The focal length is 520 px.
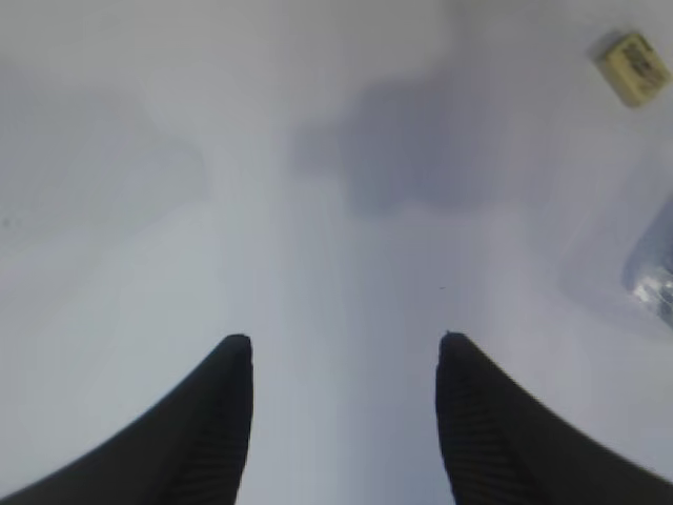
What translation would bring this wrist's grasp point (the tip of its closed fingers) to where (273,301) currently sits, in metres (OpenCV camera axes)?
(-0.032, -0.001, 0.122)

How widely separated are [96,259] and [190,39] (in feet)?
0.350

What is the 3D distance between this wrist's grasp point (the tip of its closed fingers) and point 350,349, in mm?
130

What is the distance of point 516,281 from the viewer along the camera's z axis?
0.257 meters

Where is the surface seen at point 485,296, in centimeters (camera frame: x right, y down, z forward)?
(7.3, 3.0, 25.5)

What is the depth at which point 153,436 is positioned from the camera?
0.078m

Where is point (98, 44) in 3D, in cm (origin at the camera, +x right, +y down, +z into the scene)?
(-10.4, -8.3, 22.8)

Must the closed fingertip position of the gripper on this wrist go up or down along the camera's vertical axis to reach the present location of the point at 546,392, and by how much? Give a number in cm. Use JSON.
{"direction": "down", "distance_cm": 4.7}

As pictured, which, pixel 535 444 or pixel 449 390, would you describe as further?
pixel 449 390

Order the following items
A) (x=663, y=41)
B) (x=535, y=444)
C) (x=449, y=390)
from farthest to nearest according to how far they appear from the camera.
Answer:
(x=663, y=41)
(x=449, y=390)
(x=535, y=444)

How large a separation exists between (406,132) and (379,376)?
11.8cm

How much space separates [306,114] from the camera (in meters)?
0.240

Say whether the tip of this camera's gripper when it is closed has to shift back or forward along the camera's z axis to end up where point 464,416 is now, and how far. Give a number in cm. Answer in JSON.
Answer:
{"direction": "back", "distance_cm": 2.1}

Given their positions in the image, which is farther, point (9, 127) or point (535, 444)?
point (9, 127)

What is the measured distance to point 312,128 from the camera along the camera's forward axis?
0.241 m

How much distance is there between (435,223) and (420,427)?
10.0cm

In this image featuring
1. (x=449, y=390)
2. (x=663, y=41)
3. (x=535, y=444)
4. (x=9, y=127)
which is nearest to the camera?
(x=535, y=444)

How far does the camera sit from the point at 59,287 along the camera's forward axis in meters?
0.231

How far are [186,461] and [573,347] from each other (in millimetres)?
236

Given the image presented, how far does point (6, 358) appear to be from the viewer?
9.05 inches

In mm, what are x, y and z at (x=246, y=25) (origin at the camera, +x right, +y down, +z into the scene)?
(-41, -94, 235)

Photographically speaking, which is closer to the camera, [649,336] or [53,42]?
[53,42]

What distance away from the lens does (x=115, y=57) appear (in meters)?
0.229

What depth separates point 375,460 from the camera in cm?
25.2

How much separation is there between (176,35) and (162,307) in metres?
0.122

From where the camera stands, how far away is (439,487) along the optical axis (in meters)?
0.257

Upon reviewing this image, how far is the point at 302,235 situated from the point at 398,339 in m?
0.069
